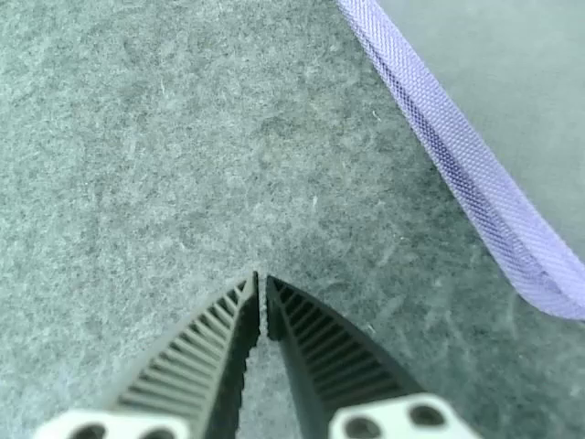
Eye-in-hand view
From the camera's point of view, is the spot at pixel x=422, y=237 more than 30 cm away?
(a) No
(b) Yes
Answer:
a
At what distance from the camera does the spot at pixel x=32, y=405 appear?
(a) 36.8 cm
(b) 15.5 cm
(c) 23.9 cm
Answer:
b
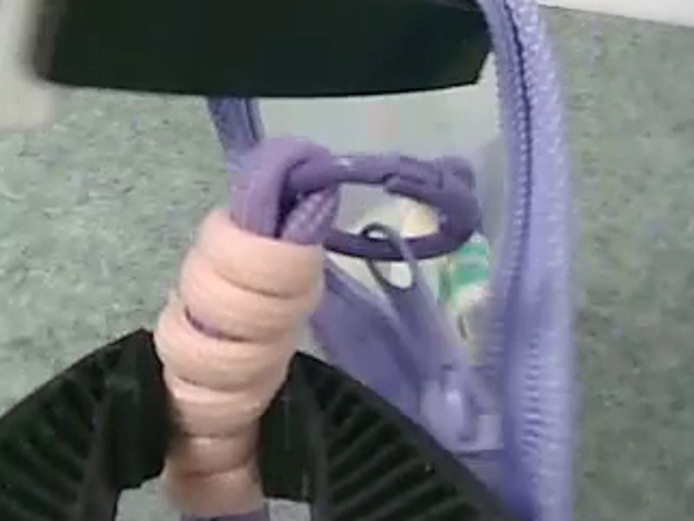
From the camera's point of view, is the spot at pixel x=669, y=422 more than 70 cm away?
(a) No
(b) Yes
Answer:
a
At what distance from the camera does the spot at pixel x=641, y=128 appear?
(a) 93.1 cm
(b) 46.0 cm
(c) 22.8 cm
Answer:
b
